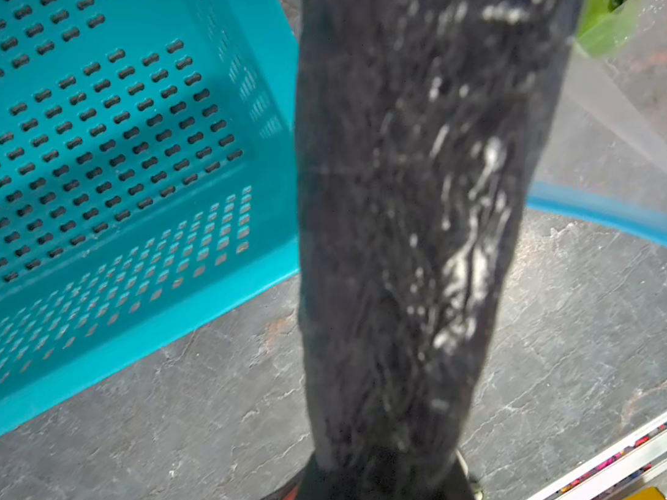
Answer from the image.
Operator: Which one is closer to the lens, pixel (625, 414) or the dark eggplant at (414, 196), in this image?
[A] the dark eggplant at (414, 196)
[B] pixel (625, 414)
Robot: A
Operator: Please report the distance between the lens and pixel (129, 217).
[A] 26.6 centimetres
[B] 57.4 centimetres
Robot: A
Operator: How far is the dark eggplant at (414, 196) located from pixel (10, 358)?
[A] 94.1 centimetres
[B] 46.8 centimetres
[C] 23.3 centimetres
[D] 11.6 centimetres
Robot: C
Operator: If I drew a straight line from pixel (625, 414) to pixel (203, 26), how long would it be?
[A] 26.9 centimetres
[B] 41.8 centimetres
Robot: B
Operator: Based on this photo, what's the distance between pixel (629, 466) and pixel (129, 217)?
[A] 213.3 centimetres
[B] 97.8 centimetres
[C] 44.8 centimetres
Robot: C
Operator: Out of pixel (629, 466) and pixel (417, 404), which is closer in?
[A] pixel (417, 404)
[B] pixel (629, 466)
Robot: A
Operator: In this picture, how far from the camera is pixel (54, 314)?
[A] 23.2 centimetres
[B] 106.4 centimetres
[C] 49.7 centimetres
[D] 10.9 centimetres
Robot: A
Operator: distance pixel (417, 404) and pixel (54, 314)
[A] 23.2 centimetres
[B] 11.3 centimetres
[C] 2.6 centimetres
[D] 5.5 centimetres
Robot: A
